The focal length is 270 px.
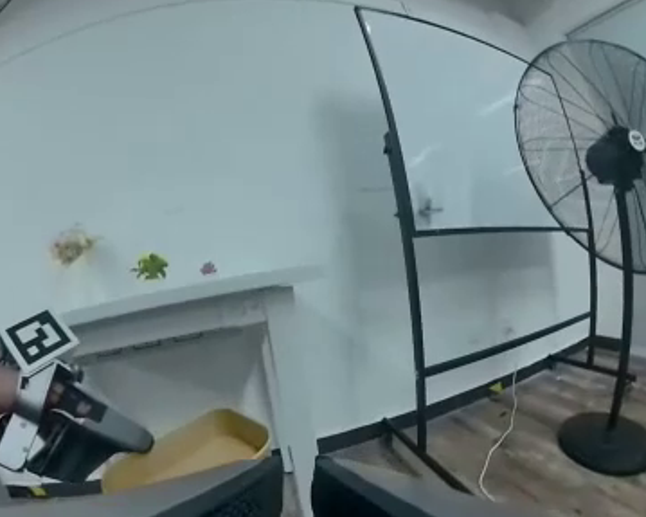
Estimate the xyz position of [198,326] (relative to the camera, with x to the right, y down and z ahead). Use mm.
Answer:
(-192, 101, 381)

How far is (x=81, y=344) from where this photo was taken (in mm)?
322

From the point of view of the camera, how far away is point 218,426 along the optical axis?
26.8 centimetres

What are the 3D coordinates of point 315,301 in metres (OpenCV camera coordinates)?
(-0.027, 0.165, 1.031)

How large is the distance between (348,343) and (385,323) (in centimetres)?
18.7

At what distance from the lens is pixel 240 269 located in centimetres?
96.5

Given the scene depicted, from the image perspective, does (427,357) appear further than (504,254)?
No

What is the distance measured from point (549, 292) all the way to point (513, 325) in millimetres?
417

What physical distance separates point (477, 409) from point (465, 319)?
46.5 cm

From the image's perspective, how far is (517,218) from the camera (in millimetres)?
973

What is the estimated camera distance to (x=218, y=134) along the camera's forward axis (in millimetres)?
1000

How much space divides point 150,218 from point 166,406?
71.7 cm

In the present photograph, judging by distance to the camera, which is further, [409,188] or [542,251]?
[542,251]

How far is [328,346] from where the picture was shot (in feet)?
3.361

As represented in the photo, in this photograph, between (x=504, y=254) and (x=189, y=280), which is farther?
(x=504, y=254)

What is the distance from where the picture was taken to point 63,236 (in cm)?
69.2

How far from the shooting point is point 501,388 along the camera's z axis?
1238 millimetres

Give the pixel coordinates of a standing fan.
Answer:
(616, 159)
